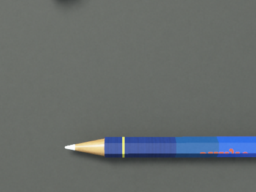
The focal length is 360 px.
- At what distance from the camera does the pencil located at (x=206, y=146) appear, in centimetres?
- roughly 16.4 cm
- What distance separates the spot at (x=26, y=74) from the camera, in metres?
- roughly 0.174 m
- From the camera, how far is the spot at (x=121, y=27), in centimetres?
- roughly 17.5 cm
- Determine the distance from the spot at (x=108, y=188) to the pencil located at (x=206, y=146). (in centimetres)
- roughly 5.1 cm
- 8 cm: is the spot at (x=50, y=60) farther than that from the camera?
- yes
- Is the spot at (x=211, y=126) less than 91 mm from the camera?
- no
